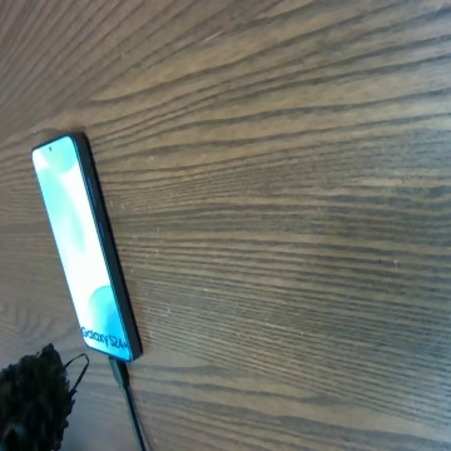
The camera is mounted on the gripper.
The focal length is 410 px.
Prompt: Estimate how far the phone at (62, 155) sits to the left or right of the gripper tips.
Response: Just about 14.2 centimetres left.

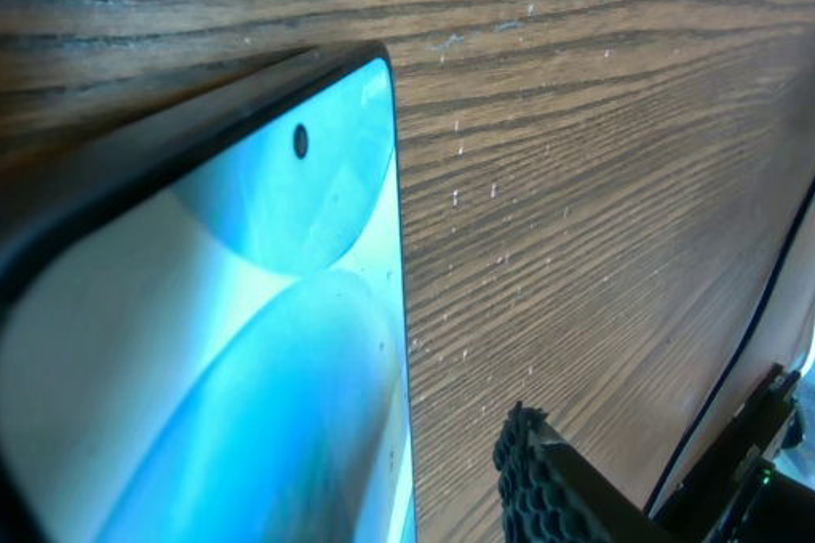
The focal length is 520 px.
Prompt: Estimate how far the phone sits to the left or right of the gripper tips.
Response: Just about 2.3 centimetres left.

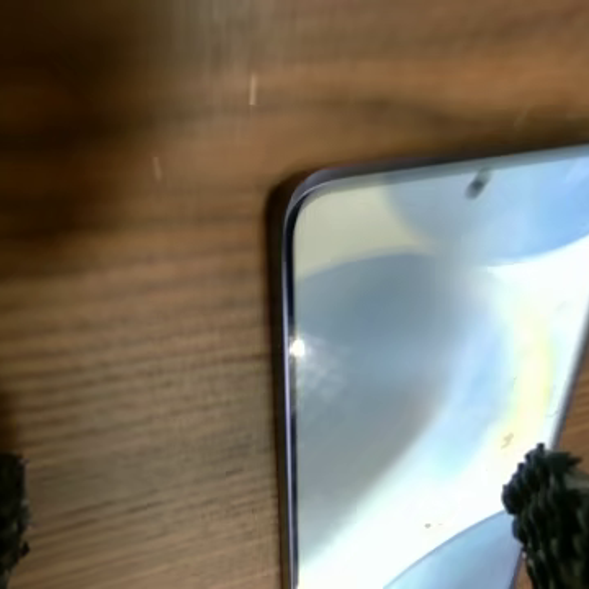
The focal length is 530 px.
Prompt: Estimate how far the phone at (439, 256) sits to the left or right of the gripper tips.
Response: Just about 3.8 centimetres right.

